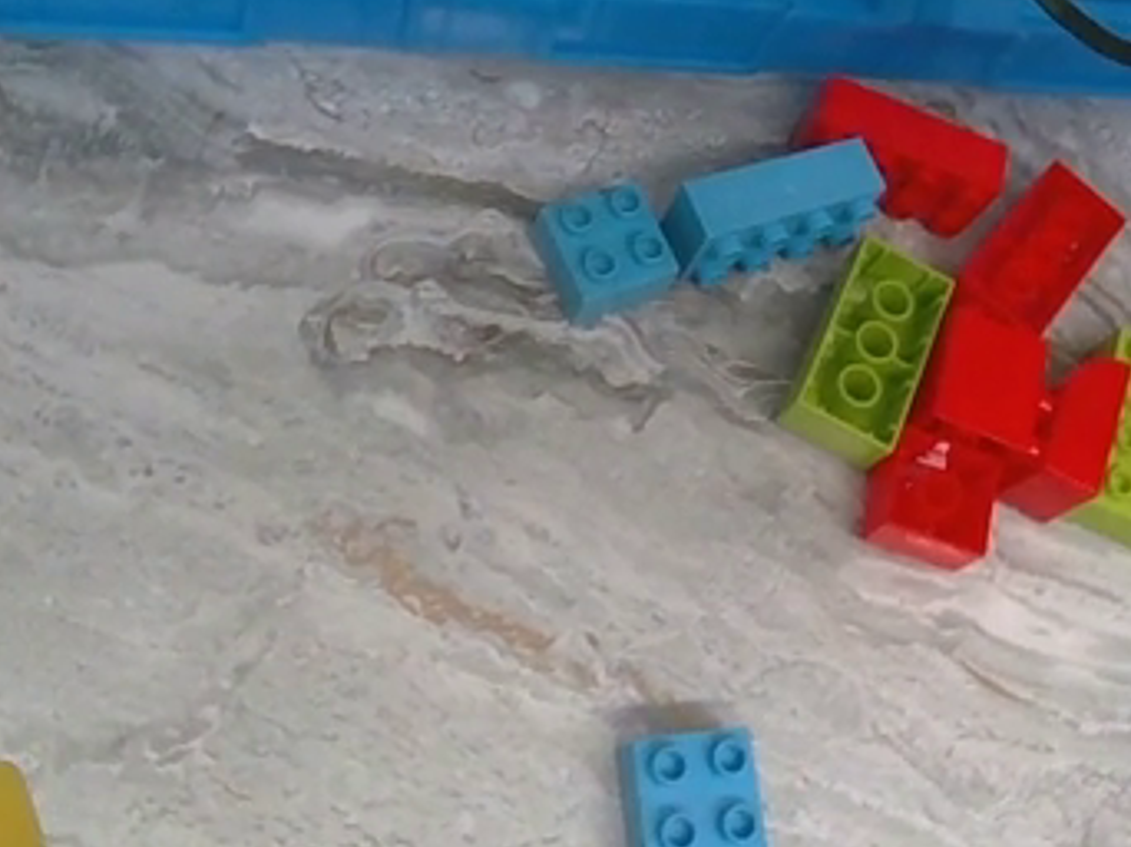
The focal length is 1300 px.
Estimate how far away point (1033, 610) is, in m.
0.39
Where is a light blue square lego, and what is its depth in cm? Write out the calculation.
Pixel: (606, 259)
Edges: (580, 195), (627, 305)
Size in pixels = √((627 − 580)² + (305 − 195)²) = 120 px
Actual size ≈ 3.5 cm
Depth = focal length × actual size ÷ size in pixels = 1300 × 3.5 ÷ 120 = 37.9 cm
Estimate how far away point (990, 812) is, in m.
0.36
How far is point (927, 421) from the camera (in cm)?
37.8
